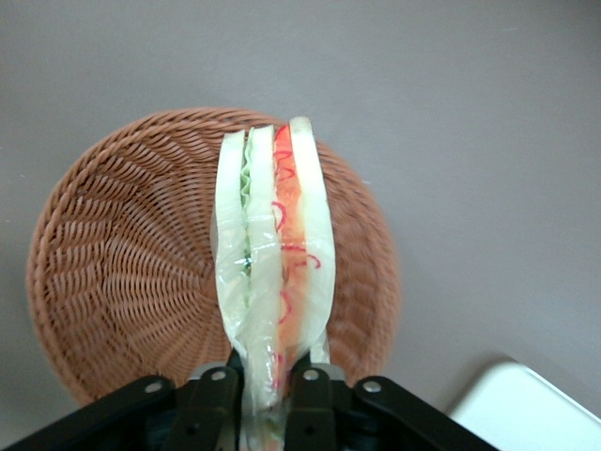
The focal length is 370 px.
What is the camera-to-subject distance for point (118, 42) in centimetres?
31.1

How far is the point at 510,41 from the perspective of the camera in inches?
12.63

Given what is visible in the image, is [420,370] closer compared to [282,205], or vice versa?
[282,205]

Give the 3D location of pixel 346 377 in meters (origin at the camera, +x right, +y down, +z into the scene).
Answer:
(0.037, 0.125, 0.310)

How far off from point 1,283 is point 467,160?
0.45 metres

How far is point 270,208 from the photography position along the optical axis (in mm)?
138

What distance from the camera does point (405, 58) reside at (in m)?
0.32

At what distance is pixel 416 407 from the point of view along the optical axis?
0.10m

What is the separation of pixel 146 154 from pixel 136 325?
0.517 feet

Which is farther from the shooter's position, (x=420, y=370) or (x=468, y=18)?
(x=420, y=370)

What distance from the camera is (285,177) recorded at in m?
0.14

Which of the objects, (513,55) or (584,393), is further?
(584,393)

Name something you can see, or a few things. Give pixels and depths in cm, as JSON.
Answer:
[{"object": "basket", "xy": [122, 272], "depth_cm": 32.6}, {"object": "wrapped wedge", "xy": [273, 272], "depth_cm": 13.2}]

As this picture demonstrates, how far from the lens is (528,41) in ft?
1.05

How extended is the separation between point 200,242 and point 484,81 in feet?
0.96

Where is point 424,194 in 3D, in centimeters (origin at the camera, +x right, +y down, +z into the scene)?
(11.3, -3.3, 33.8)

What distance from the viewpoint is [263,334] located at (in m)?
0.13

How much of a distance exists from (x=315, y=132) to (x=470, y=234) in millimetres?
175
